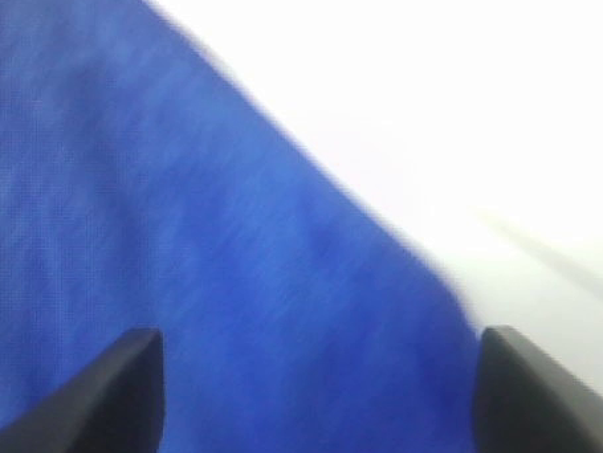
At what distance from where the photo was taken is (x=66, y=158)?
246mm

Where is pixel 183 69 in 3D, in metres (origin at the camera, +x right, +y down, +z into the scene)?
(-0.046, -0.061, 0.258)

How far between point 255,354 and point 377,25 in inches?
5.47

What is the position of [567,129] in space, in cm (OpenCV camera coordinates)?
(10.3, -3.8, 25.4)

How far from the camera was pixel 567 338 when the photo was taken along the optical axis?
23.3 centimetres

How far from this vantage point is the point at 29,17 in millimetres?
263

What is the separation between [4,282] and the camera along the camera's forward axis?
234mm

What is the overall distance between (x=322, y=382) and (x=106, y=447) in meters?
0.139

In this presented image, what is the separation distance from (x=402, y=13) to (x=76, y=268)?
0.160 metres

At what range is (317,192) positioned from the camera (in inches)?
9.62

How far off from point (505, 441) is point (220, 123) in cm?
17.5

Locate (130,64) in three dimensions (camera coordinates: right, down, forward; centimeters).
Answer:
(-6.6, -6.3, 25.8)

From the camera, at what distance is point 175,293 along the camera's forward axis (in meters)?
0.233

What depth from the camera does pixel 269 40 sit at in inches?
10.40

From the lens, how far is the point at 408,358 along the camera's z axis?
0.747ft

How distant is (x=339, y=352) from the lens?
8.96 inches

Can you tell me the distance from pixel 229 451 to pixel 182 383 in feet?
0.088

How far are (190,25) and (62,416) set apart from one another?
208 mm
